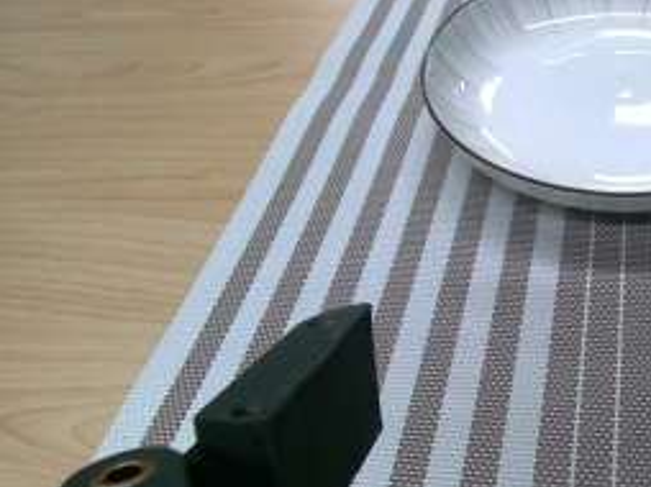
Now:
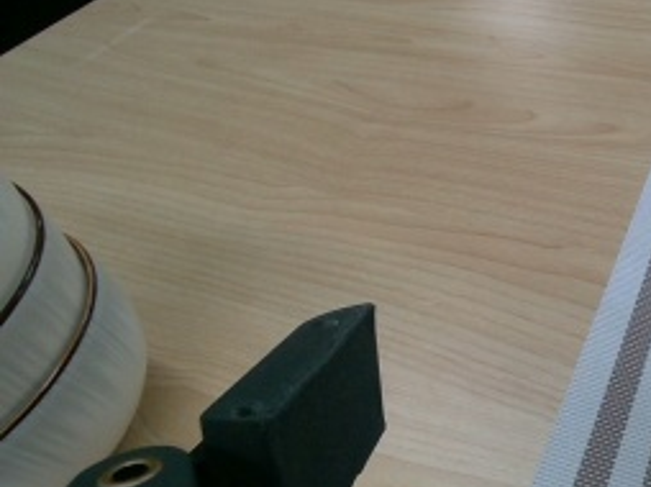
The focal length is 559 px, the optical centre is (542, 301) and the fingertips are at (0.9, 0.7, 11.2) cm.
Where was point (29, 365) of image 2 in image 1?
out of view
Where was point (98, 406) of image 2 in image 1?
out of view
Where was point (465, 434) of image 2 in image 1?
[82, 353]
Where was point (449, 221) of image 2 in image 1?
[99, 173]
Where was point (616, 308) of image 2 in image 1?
[245, 217]
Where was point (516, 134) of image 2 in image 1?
[180, 84]
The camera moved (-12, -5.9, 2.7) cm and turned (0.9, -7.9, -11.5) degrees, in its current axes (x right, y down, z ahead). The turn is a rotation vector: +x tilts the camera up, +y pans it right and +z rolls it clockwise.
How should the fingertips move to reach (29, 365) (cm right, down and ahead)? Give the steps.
Match in image 1: out of view, so can't triangulate
Depth by eye ≈ 15.6 cm
Right of the camera ≈ -14.5 cm
Down from the camera ≈ 1.8 cm
From the fingertips = (right, down, depth) - fingertips = (-14.5, 1.8, 15.6) - (0.9, 0.7, 11.2) = (-15.4, 1.1, 4.4) cm
Between the fingers? no
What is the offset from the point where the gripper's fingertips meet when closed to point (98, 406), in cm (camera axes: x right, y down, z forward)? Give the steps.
Match in image 1: out of view, so can't triangulate
Depth by eye ≈ 17.8 cm
Right of the camera ≈ -14.3 cm
Down from the camera ≈ 3.4 cm
From the fingertips = (right, down, depth) - fingertips = (-14.3, 3.4, 17.8) - (0.9, 0.7, 11.2) = (-15.2, 2.7, 6.6) cm
Between the fingers? no
